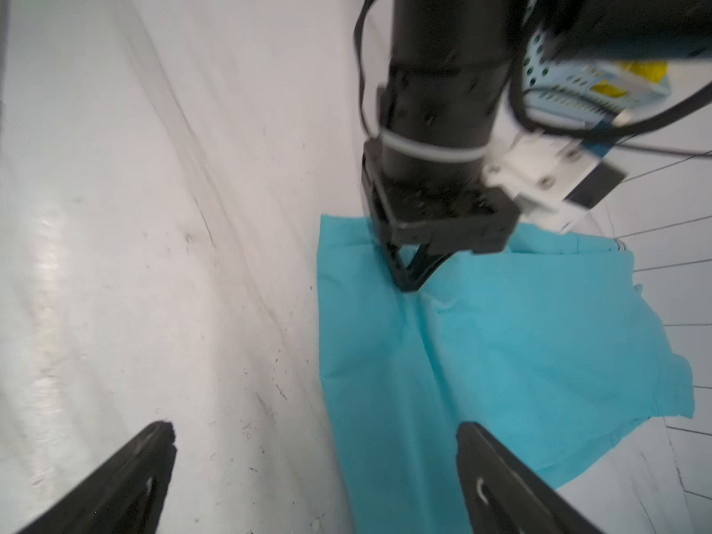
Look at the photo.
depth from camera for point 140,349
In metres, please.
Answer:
Estimated at 0.176 metres.
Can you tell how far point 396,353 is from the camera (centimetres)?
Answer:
26.0 centimetres, roughly.
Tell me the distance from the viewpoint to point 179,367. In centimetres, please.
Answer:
Close to 18.5 centimetres.
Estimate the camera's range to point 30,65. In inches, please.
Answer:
Close to 6.8 inches.
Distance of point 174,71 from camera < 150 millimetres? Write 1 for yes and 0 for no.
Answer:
0
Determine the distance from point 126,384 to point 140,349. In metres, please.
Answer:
Around 0.020 metres, point to point.
